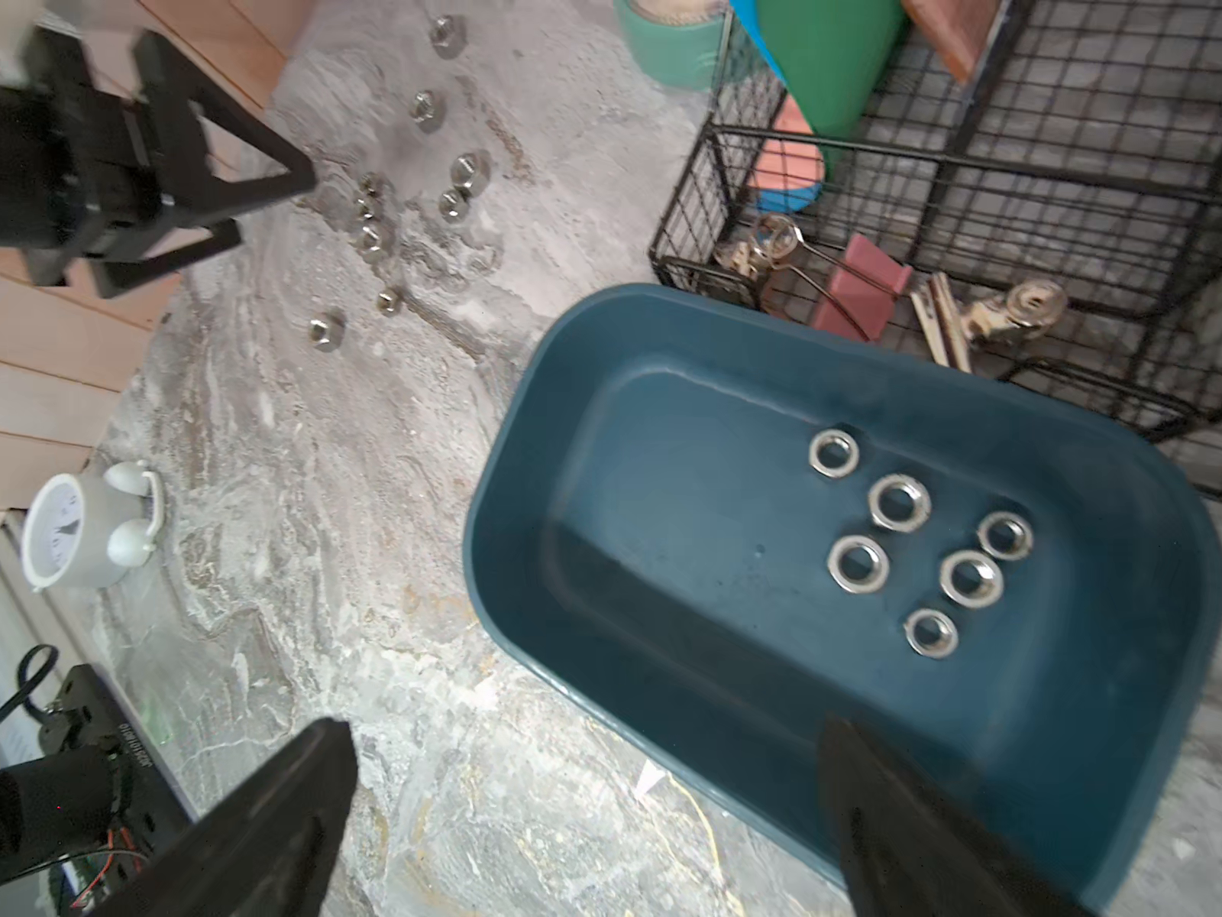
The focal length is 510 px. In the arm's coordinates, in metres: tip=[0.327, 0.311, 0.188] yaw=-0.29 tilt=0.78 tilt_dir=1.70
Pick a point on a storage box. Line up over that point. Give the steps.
Storage box: pixel (521, 476)
Spot straight below the gripper: (723, 646)
Offset right in the picture ≈ -0.092 m
Offset up in the picture ≈ 0.076 m
Picture right, in the arm's axes = (cos(yaw), sin(yaw)) = (cos(-0.29), sin(-0.29)) = (0.958, -0.286)
Picture up, in the arm's axes = (-sin(yaw), cos(yaw)) = (0.286, 0.958)
Move = offset right × picture right + offset up × picture up = -0.092 × (0.958, -0.286) + 0.076 × (0.286, 0.958) = (-0.066, 0.099) m
Goal = tip + move = (0.327, 0.311) + (-0.066, 0.099) = (0.261, 0.410) m
Distance to move = √((-0.066)² + 0.099²) = 0.119 m
Lined up before moving (within 0.02 m)? 0.119 ≥ 0.02, so no
